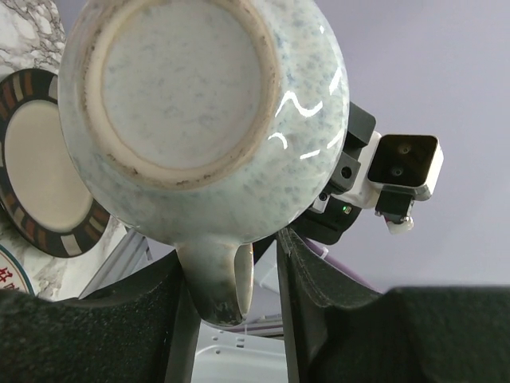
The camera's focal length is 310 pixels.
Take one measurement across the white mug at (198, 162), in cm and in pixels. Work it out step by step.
True size: about 7.2 cm
Edges: (74, 162), (335, 162)
Size in the image = 335 - 74 = 261 px
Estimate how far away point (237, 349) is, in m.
0.34
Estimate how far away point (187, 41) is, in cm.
7.6
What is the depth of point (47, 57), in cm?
40.7
